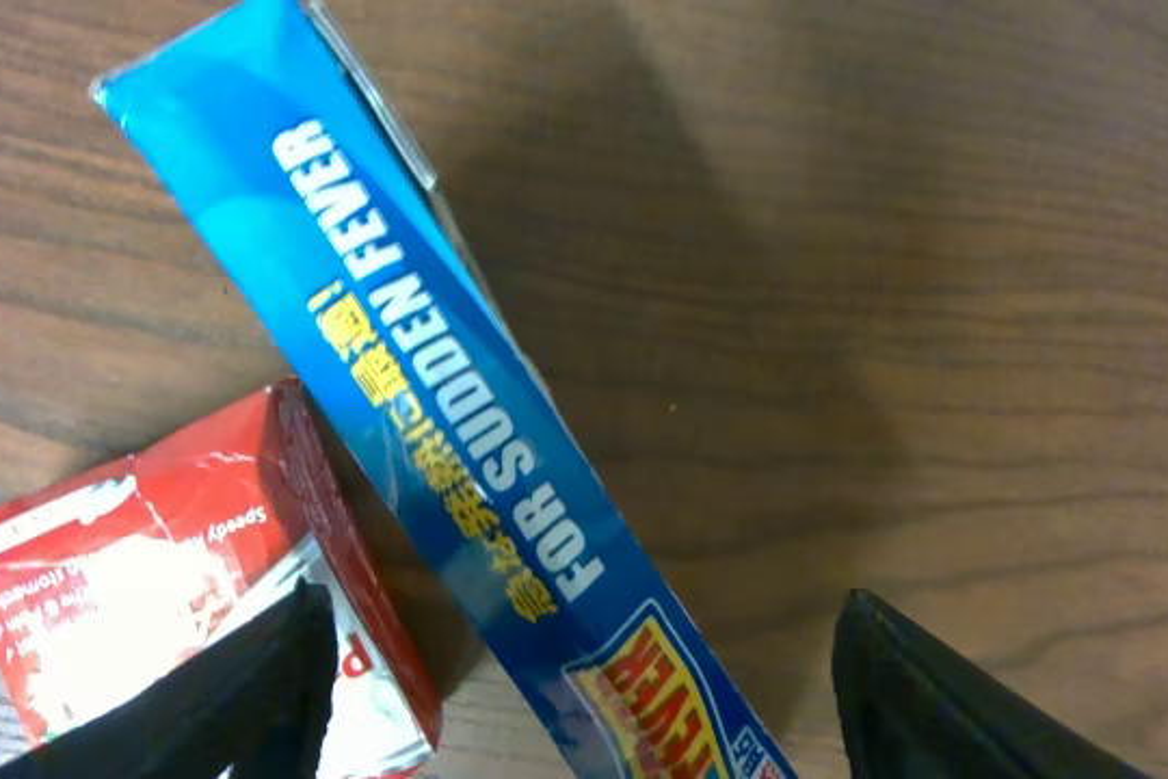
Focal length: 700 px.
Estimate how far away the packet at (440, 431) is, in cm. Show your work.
Physical span ≈ 2.1 cm
Edges: (372, 480), (530, 367)
Span in the image = √((530 - 372)² + (480 - 367)²) = 194 px
Depth = focal length · physical span / span in the image = 700 · 2.1 / 194 = 7.6 cm
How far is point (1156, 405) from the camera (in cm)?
19.2
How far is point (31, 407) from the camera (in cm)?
16.9
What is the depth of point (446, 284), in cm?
7.7
